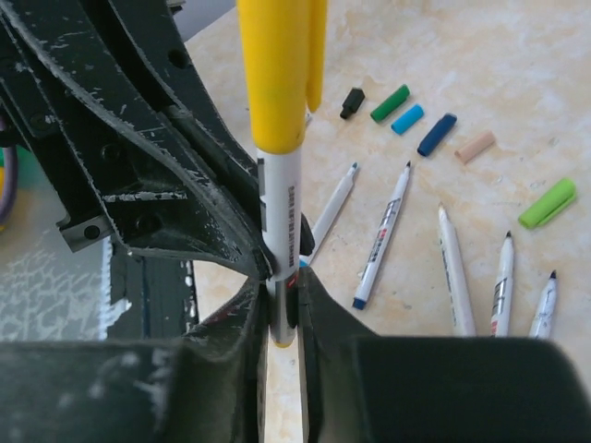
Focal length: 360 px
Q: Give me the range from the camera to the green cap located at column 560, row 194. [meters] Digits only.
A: 0.25
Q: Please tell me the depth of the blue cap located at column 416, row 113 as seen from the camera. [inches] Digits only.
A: 13
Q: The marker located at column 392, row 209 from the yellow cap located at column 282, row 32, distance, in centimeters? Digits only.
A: 26
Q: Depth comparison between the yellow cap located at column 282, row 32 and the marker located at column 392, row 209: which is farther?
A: marker
